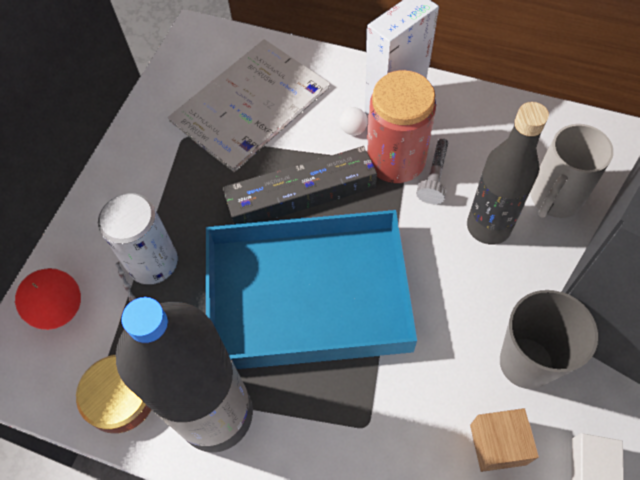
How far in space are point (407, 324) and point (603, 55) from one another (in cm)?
60.5

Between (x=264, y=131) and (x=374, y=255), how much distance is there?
0.25m

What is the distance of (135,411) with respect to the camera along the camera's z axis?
733mm

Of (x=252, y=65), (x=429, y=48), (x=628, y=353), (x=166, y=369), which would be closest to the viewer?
(x=166, y=369)

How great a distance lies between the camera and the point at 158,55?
1.03 m

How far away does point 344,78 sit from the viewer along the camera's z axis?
99.4cm

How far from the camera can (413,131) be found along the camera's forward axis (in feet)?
2.61

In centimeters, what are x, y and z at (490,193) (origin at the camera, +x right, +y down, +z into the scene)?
(19.8, -5.4, 76.1)

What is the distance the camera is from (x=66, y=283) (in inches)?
30.97

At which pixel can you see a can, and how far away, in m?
[108,399], 0.739 m

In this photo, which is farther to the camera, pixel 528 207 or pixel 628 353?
pixel 528 207

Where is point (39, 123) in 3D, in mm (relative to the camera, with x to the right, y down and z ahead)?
(-449, -186, 1050)

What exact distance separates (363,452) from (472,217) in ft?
1.05

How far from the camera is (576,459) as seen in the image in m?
0.71

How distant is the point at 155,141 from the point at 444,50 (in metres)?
0.55

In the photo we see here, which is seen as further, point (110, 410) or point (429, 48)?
point (429, 48)

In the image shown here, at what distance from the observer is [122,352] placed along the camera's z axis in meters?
0.53

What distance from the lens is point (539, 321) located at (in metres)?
0.75
